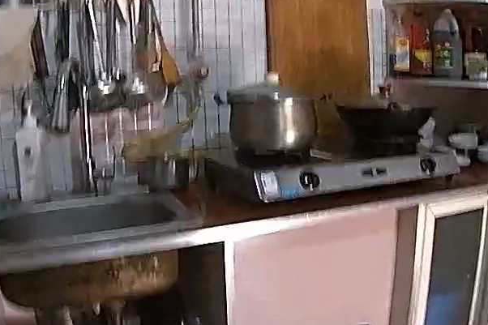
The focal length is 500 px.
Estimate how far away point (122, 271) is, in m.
1.081
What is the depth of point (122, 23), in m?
1.405
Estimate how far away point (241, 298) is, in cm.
119.4
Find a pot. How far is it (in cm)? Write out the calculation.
Pixel: (270, 119)
Endpoints: (230, 116), (314, 110)
Size in the image = sqrt((314 - 230)**2 + (116 - 110)**2) = 84 px
Physical size ~ 22.5 cm
Distance = focal length * physical size / size in the image = 500 * 22.5 / 84 = 133.9 cm
